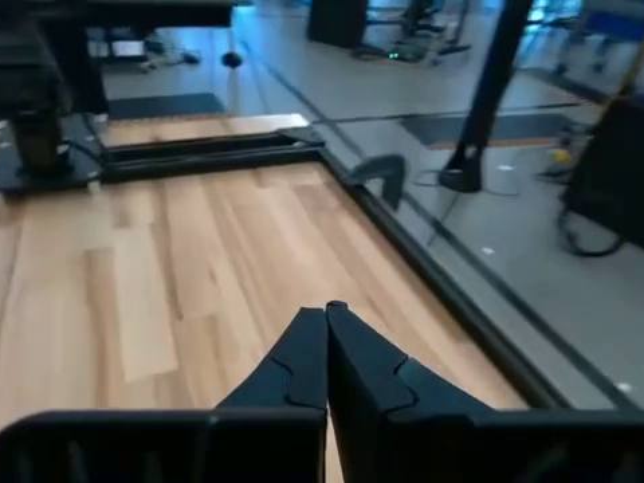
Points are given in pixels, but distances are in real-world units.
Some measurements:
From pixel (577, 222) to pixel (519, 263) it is 55 centimeters.
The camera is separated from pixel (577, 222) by 223 centimeters.
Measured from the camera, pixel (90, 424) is 3 centimeters away.
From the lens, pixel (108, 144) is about 60 centimeters away.
